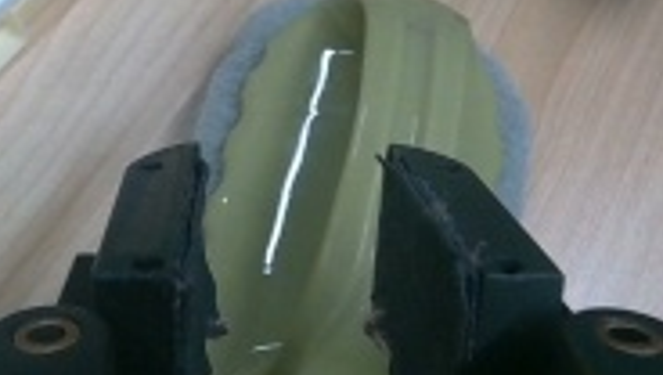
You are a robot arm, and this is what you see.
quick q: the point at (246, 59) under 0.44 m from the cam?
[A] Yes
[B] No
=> A
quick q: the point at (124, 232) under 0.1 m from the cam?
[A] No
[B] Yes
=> B
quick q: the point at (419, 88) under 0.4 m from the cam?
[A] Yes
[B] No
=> A
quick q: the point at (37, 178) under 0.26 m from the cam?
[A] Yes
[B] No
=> A
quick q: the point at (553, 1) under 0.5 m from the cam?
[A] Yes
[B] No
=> A
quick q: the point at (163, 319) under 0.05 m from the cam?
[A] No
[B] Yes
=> A
